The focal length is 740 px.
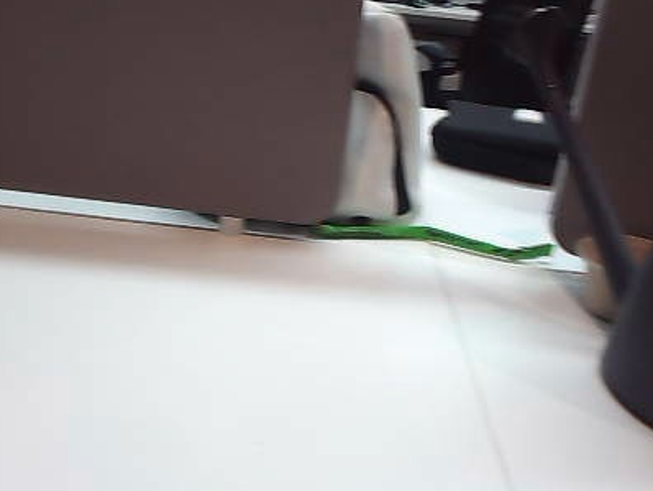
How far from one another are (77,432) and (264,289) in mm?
227

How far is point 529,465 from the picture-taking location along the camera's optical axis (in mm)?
450

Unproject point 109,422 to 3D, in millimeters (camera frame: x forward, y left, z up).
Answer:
(434, 127, -103)

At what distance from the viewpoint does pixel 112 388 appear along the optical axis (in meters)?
0.466

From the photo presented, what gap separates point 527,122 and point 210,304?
724 mm

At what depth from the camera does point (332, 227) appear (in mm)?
743

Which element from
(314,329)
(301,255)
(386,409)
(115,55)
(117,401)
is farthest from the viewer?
(301,255)

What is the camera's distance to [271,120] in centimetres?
66.7

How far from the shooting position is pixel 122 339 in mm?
521

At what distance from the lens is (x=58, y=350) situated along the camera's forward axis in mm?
497

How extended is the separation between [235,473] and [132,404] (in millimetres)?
86

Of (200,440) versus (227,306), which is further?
(227,306)

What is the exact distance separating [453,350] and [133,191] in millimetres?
332

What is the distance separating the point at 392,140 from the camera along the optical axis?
2.482 ft

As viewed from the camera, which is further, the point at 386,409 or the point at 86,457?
the point at 386,409

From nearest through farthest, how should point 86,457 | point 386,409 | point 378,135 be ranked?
point 86,457, point 386,409, point 378,135

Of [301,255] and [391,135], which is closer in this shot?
[301,255]

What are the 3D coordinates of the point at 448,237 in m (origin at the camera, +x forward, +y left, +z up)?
(0.761, -0.124, 0.008)

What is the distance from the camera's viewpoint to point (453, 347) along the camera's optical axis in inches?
22.40

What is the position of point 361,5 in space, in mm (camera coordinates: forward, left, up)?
(628, -30, 202)

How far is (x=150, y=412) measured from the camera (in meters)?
0.447

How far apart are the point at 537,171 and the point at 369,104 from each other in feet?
1.192

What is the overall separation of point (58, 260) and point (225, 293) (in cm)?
14.5
